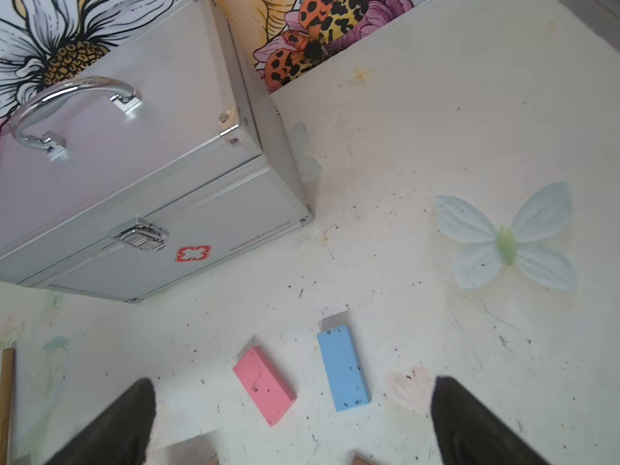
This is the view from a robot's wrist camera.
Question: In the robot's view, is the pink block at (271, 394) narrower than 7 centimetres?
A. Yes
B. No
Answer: A

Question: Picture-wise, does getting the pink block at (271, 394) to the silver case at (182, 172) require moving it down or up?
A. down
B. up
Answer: B

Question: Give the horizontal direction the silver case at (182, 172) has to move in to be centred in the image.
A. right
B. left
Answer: A

